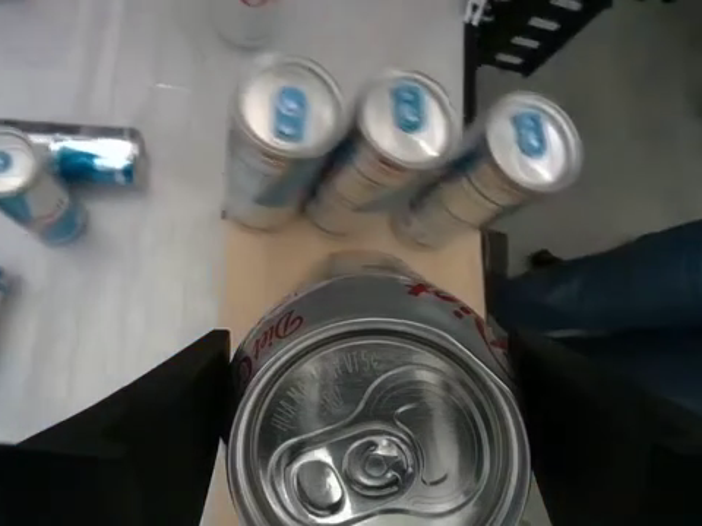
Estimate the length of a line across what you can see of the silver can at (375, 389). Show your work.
True size ≈ 4.9 cm
Edges: (236, 389), (514, 389)
Size in the image = 514 - 236 = 278 px
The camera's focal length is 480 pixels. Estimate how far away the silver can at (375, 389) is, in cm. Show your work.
Depth = focal length · true size / size in the image = 480 · 4.9 / 278 = 8.5 cm
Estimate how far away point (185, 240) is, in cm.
46.2
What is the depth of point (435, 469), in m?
0.082
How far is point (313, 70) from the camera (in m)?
0.213
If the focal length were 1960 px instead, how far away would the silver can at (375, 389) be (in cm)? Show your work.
Depth = focal length · true size / size in the image = 1960 · 4.9 / 278 = 34.5 cm
